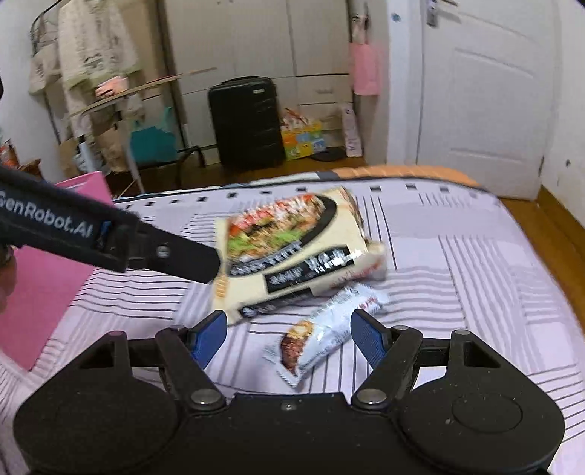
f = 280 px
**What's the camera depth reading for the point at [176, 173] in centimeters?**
139 cm

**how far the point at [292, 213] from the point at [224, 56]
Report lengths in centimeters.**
148 cm

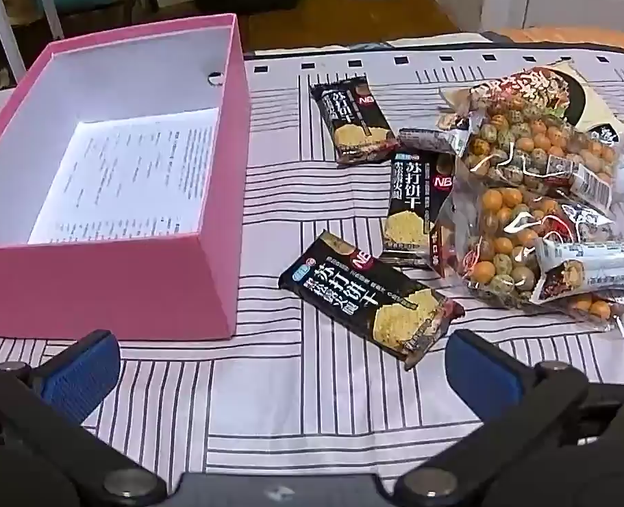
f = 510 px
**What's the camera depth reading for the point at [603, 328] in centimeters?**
32 cm

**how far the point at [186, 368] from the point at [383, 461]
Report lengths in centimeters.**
14 cm

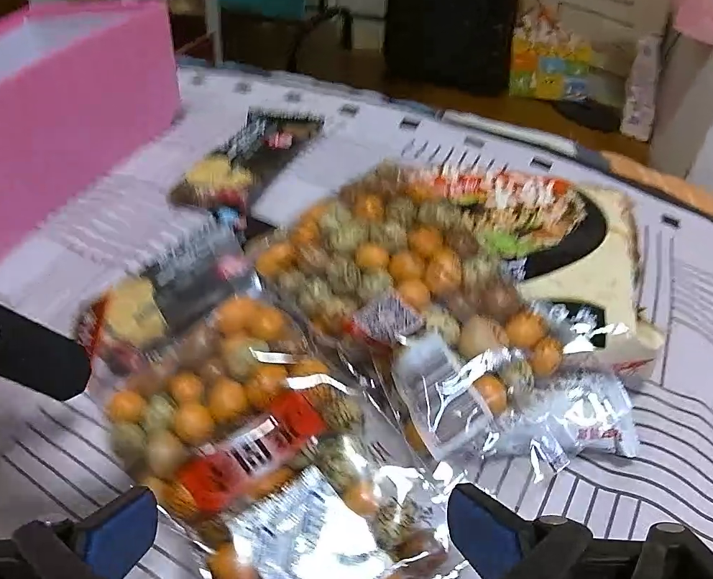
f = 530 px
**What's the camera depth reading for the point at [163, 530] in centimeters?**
18 cm

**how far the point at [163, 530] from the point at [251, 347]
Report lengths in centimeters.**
8 cm

